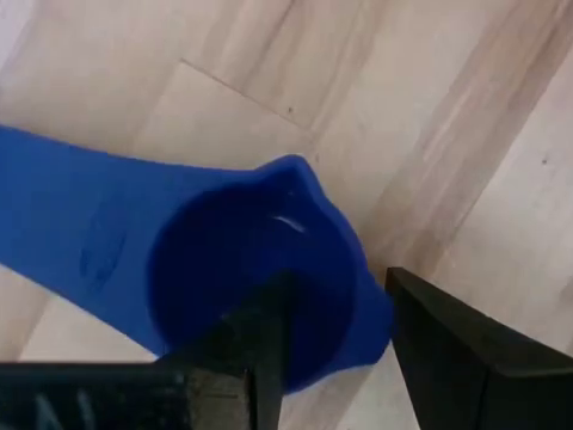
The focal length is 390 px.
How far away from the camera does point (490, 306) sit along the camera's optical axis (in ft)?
0.345

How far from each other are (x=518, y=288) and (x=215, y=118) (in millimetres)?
97

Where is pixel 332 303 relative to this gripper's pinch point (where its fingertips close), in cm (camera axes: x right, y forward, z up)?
(-0.3, -1.4, -0.2)

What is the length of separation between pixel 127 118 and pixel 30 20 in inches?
1.60

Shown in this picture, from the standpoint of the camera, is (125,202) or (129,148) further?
(129,148)

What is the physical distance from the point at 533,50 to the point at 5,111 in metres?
0.151

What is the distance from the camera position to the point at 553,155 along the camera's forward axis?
10.2 centimetres

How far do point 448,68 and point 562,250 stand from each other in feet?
0.193

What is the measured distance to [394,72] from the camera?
0.105m

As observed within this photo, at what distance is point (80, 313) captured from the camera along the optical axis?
118 millimetres

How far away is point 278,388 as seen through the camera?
0.267 feet

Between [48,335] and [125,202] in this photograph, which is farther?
[48,335]

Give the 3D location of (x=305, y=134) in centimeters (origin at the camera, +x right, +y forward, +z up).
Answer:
(0.5, 10.8, 2.2)

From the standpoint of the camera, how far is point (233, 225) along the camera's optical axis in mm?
101

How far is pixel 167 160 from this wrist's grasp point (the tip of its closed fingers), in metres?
0.061

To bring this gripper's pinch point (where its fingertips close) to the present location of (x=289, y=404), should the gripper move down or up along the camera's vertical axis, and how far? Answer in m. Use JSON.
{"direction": "down", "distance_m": 0.036}

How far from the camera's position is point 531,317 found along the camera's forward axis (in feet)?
0.341

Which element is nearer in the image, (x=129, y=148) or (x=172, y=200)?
(x=172, y=200)

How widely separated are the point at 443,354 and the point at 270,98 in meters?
0.078

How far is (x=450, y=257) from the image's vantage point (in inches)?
4.16

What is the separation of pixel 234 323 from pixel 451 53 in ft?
0.295

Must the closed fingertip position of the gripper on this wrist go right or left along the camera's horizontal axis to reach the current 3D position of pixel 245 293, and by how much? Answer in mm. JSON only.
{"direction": "left", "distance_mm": 26}

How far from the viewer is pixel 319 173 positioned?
108mm

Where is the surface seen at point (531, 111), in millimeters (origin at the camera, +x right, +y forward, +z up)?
(66, 102, 28)

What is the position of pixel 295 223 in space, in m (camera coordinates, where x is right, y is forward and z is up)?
(0.002, 0.101, -0.002)
